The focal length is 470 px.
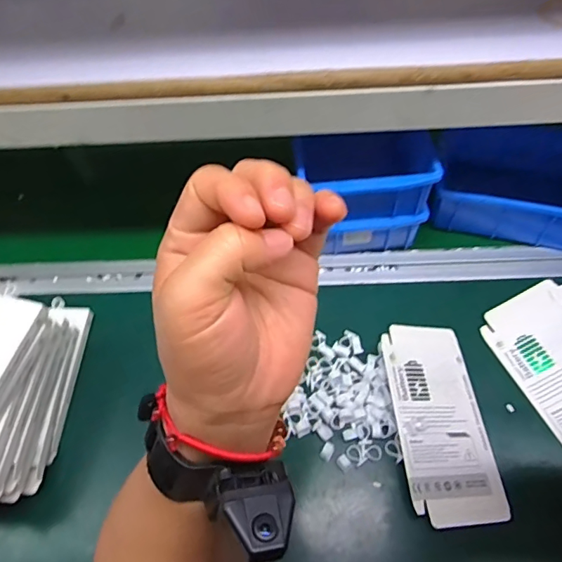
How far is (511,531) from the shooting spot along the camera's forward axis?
389 millimetres

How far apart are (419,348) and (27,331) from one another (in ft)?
1.13

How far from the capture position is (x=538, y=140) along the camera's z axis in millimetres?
534

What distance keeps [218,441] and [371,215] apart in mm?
323

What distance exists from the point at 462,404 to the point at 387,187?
21.3cm

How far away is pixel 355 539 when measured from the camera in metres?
0.39

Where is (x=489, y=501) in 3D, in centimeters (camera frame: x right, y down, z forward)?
(17.3, 18.2, 39.1)

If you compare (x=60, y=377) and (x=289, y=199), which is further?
(x=60, y=377)

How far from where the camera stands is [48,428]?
424mm

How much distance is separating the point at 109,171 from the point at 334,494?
67.7 centimetres

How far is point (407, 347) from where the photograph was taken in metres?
0.45

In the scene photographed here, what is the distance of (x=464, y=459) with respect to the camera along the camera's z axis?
40.4cm

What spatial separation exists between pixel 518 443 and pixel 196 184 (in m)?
0.38

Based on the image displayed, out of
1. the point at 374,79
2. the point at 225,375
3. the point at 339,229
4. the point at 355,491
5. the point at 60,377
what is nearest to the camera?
the point at 225,375

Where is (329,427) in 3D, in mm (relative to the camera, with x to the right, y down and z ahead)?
(44, 132, 428)

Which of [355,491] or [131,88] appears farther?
[355,491]

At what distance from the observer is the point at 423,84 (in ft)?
1.17

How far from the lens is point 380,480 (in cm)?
40.8

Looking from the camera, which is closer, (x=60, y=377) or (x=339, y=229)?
(x=60, y=377)

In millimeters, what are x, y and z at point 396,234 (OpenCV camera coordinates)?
(126, -50, 516)

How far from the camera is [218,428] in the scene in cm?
21.3

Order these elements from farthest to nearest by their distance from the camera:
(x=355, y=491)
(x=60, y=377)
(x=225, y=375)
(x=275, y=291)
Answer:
(x=60, y=377)
(x=355, y=491)
(x=275, y=291)
(x=225, y=375)

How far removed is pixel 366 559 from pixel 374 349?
0.18m
